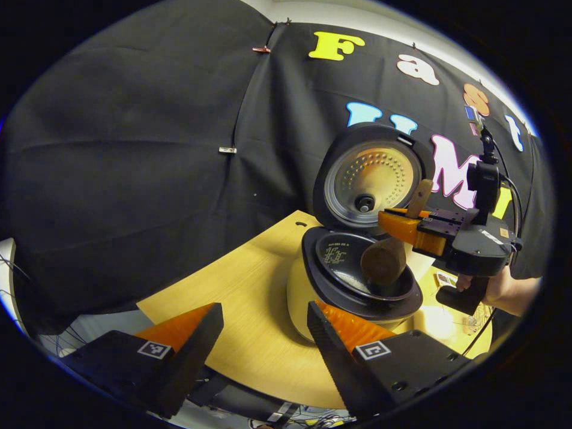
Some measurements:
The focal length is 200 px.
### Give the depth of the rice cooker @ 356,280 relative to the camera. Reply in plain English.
The rice cooker @ 356,280 appears at a camera distance of 41.3 cm.

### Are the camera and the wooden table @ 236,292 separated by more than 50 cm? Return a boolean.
false

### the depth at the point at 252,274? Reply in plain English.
The range from the camera to the point at 252,274 is 43.4 cm.

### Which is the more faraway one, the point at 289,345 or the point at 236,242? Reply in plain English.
Given the point at 289,345 and the point at 236,242, the farther one from the lens is the point at 236,242.

